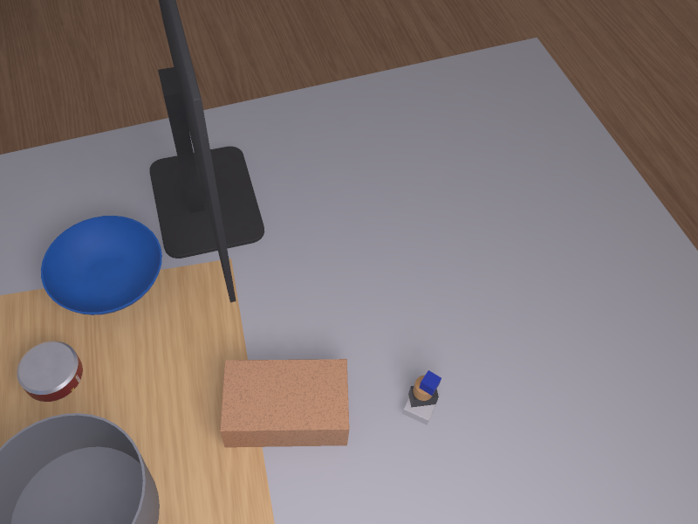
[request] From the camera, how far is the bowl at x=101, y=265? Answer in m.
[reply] The camera depth at the bowl at x=101, y=265 is 1.155m.
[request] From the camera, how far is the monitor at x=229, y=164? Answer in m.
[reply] The camera depth at the monitor at x=229, y=164 is 1.279m.
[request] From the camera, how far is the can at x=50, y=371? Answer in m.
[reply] The camera depth at the can at x=50, y=371 is 1.016m.
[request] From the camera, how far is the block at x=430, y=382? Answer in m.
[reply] The camera depth at the block at x=430, y=382 is 0.972m.
